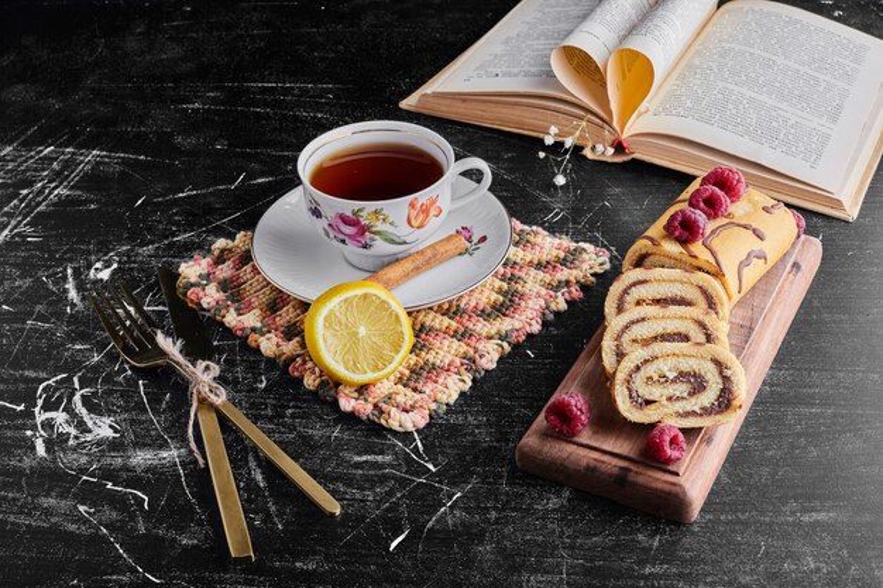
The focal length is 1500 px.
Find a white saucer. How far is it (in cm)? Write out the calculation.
Location: (327, 264)
Edge pixels: (251, 253), (508, 250)
Size in pixels = √((508 − 251)² + (253 − 250)²) = 257 px
Actual size ≈ 14.9 cm
Depth = focal length × actual size / size in pixels = 1500 × 14.9 / 257 = 87.0 cm
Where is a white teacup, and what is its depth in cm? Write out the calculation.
Location: (391, 215)
Edge pixels: (306, 209), (490, 175)
Size in pixels = √((490 − 306)² + (209 − 175)²) = 187 px
Actual size ≈ 10.6 cm
Depth = focal length × actual size / size in pixels = 1500 × 10.6 / 187 = 85.0 cm
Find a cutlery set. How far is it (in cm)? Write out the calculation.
Location: (198, 348)
Edge pixels: (122, 286), (330, 515)
Size in pixels = √((330 − 122)² + (515 − 286)²) = 309 px
Actual size ≈ 17.3 cm
Depth = focal length × actual size / size in pixels = 1500 × 17.3 / 309 = 84.0 cm
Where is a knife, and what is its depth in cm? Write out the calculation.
Location: (210, 423)
Edge pixels: (171, 271), (244, 559)
Size in pixels = √((244 − 171)² + (559 − 271)²) = 297 px
Actual size ≈ 15.4 cm
Depth = focal length × actual size / size in pixels = 1500 × 15.4 / 297 = 77.8 cm
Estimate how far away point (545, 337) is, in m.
0.845
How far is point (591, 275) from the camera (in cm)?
88.3
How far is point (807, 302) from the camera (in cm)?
86.9
